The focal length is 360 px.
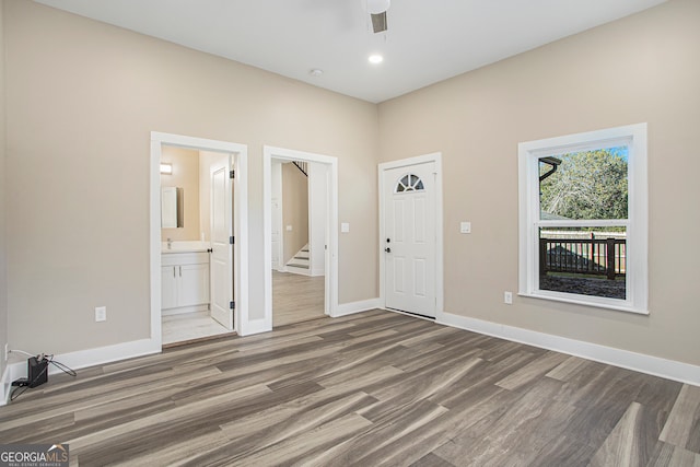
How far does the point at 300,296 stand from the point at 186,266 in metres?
2.12

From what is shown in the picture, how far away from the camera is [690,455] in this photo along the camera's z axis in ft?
6.47

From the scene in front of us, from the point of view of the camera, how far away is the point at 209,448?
2010 millimetres

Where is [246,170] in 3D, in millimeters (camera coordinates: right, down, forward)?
(-1195, -733, 4152)

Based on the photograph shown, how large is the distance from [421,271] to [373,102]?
263 centimetres

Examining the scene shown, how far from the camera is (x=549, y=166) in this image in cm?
381

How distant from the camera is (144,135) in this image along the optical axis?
3463 millimetres

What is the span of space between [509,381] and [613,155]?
231 cm

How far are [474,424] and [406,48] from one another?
11.4ft

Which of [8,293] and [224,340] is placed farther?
[224,340]

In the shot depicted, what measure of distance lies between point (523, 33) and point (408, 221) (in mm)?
2521

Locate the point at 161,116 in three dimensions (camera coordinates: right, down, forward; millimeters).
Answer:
(-1871, -1160, 3561)

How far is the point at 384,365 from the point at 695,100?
335 centimetres

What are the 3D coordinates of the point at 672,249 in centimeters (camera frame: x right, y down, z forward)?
(266, 14, 297)

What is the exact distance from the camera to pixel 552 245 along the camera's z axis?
380 centimetres

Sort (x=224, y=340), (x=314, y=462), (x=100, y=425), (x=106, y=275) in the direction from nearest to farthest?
1. (x=314, y=462)
2. (x=100, y=425)
3. (x=106, y=275)
4. (x=224, y=340)

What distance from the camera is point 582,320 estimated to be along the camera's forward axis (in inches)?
136

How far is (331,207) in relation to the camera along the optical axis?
5000 mm

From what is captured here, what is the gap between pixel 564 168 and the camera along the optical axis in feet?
12.1

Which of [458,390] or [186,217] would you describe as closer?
[458,390]

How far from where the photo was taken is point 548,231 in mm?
3824

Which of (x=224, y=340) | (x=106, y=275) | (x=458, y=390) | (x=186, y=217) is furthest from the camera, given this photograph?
(x=186, y=217)

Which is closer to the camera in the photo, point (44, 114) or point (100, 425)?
point (100, 425)
